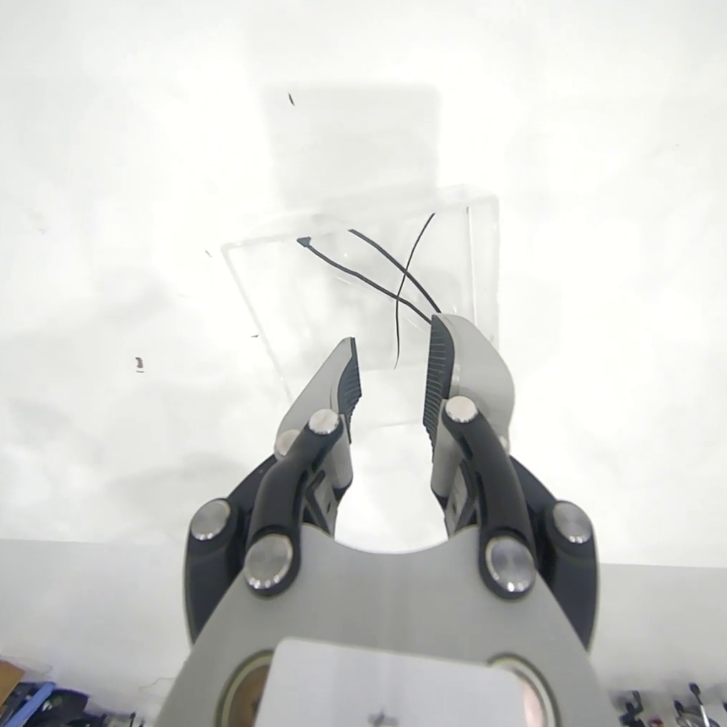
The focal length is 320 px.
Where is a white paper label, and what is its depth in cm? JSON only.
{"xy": [320, 689], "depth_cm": 4.4}
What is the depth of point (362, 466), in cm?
23.3
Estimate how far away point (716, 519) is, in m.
0.244
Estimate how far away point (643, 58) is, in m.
0.108
